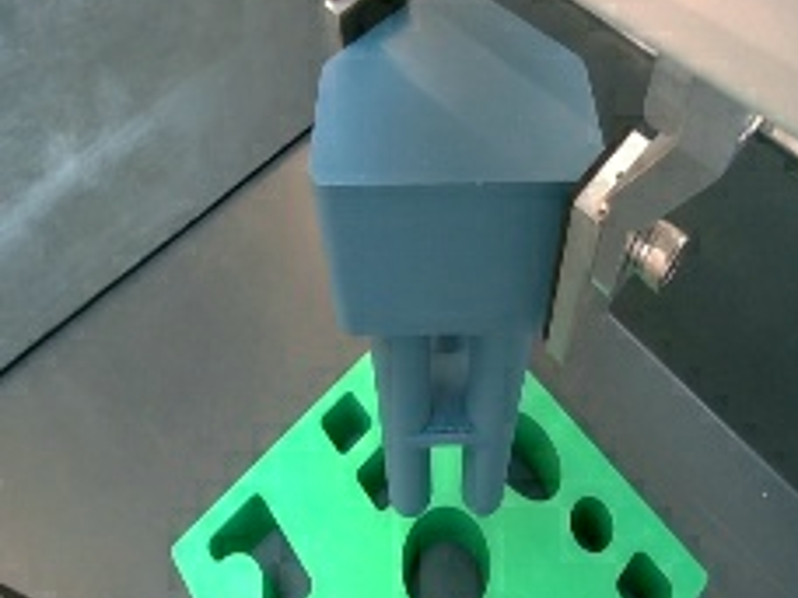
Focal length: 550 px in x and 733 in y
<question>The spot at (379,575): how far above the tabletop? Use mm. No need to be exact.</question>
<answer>Relative to the tabletop, the height of the spot at (379,575) is 49 mm.</answer>
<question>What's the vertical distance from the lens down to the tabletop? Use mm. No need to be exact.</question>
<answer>The camera is 373 mm above the tabletop.</answer>
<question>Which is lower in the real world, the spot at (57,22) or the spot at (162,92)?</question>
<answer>Of the spot at (57,22) and the spot at (162,92), the spot at (162,92) is lower.</answer>
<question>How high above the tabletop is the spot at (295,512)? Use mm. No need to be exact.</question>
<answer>The spot at (295,512) is 49 mm above the tabletop.</answer>
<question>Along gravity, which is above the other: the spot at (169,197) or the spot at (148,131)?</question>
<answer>Of the spot at (169,197) and the spot at (148,131), the spot at (148,131) is higher.</answer>
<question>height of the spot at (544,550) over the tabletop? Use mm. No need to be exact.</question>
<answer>Relative to the tabletop, the height of the spot at (544,550) is 48 mm.</answer>
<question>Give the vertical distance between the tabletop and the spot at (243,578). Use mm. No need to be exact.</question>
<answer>The spot at (243,578) is 49 mm above the tabletop.</answer>
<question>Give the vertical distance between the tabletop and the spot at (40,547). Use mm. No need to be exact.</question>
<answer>The spot at (40,547) is 0 mm above the tabletop.</answer>
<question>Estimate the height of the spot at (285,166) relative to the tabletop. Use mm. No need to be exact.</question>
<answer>Relative to the tabletop, the height of the spot at (285,166) is 0 mm.</answer>
